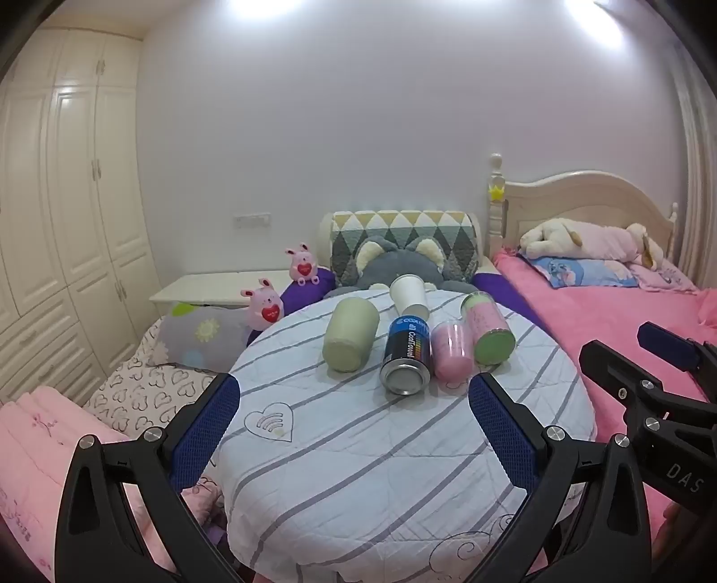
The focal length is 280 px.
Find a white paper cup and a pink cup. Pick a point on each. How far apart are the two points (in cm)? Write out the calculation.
White paper cup: pixel (409, 298), depth ≈ 48.3 cm
Pink cup: pixel (451, 339), depth ≈ 35.3 cm
Gap in the image plane ≈ 6.3 cm
Depth gap = 48.3 − 35.3 = 13.0 cm
Total distance = √(gap in the image plane² + depth gap²) = √(6.3² + 13.0²) = 14.4 cm
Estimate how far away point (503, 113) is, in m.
0.98
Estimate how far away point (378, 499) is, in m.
0.21
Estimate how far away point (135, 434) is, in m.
0.66
